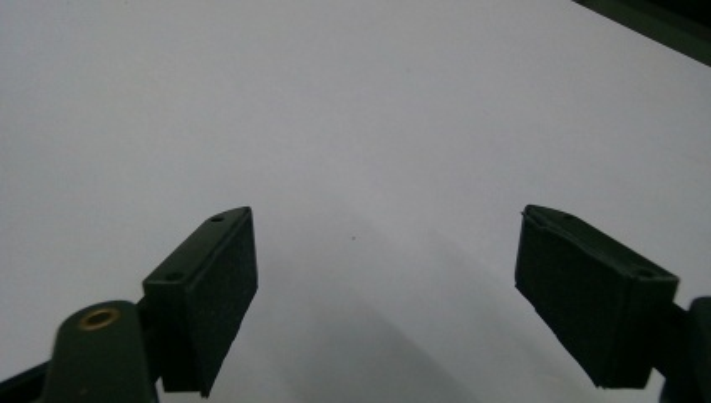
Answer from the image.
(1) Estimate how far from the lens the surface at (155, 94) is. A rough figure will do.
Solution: roughly 7 inches
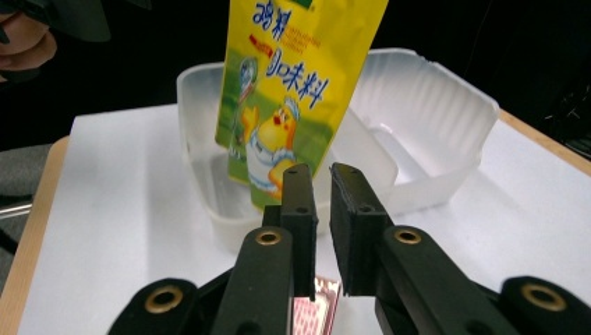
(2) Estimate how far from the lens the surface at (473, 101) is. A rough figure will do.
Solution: roughly 10 inches
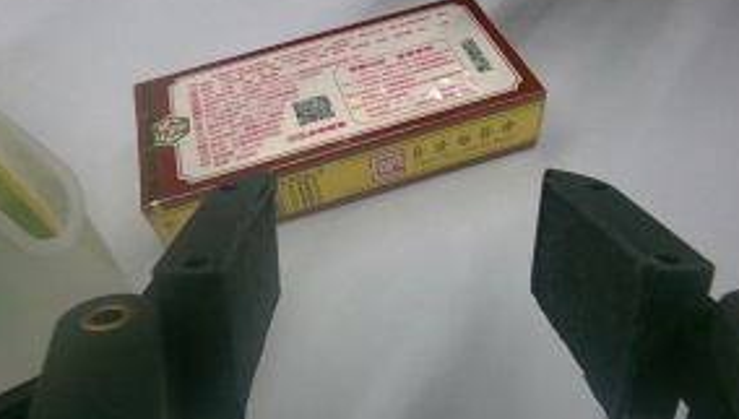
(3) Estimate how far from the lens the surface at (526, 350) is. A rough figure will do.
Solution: roughly 6 inches
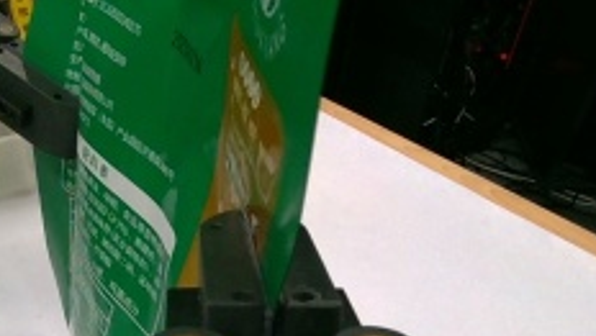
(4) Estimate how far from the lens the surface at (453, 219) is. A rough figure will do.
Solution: roughly 17 inches
